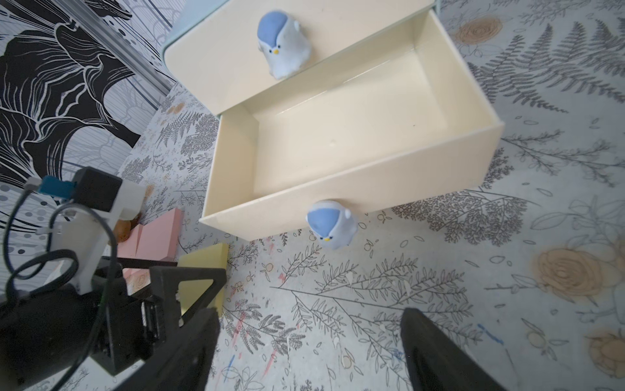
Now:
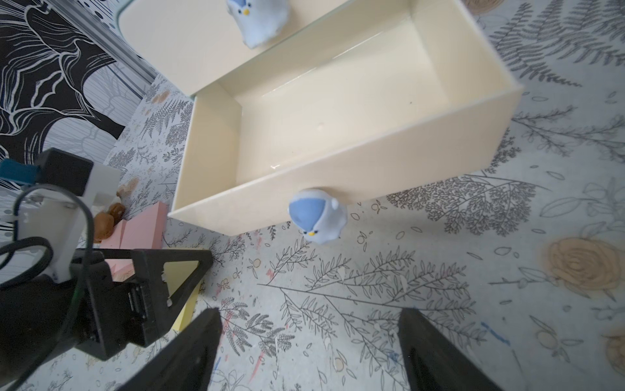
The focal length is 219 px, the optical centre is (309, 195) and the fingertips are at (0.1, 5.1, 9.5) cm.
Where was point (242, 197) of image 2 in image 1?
[264, 207]
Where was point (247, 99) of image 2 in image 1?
[264, 116]
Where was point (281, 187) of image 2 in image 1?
[300, 198]
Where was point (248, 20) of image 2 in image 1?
[276, 57]
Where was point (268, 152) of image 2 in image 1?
[284, 165]
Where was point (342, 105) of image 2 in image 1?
[353, 125]
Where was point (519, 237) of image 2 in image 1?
[512, 247]
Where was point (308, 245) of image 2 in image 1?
[318, 251]
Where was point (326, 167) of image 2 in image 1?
[341, 183]
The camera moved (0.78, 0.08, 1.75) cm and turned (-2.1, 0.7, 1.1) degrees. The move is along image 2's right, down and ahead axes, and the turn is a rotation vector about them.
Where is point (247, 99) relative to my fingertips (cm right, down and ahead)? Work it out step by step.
In image 1: (264, 116)
Lens distortion: small
Without the rotation = (264, 116) rotated by (2.1, -0.7, -1.1) degrees = (259, 108)
Parallax in x = 259 − 247 = 12 px
Pixels from centre = 259 − 309 = -50 px
Depth = (focal length × move right − pixels from centre × move ahead) / parallax = (219 × 0.78 − (-50) × 1.75) / 12 = (170.82 − (-87.5)) / 12 = 258.32 / 12 = 21.5 cm
Right of the camera ≈ -6.1 cm
Down from the camera ≈ -8.8 cm
Offset = (right, down, depth) − fingertips = (-6.1, -8.8, 21.5) − (0.1, 5.1, 9.5) = (-6.2, -13.9, 12.0) cm
Between the fingers? no
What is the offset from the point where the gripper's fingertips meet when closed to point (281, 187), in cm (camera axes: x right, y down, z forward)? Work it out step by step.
In image 1: (300, 198)
Lens distortion: small
Without the rotation = (300, 198) rotated by (2.1, -0.7, -1.1) degrees = (297, 190)
Parallax in x = 297 − 281 = 16 px
Pixels from centre = 297 − 309 = -12 px
Depth = (focal length × move right − pixels from centre × move ahead) / parallax = (219 × 0.78 − (-12) × 1.75) / 16 = (170.82 − (-21)) / 16 = 191.82 / 16 = 12.0 cm
Right of the camera = (x − centre x) × depth / focal length = (281 − 309) × 12.0 / 219 = -1.5 cm
Down from the camera = (y − centre y) × depth / focal length = (187 − 195) × 12.0 / 219 = -0.4 cm
Offset = (right, down, depth) − fingertips = (-1.5, -0.4, 12.0) − (0.1, 5.1, 9.5) = (-1.6, -5.5, 2.5) cm
Between the fingers? no
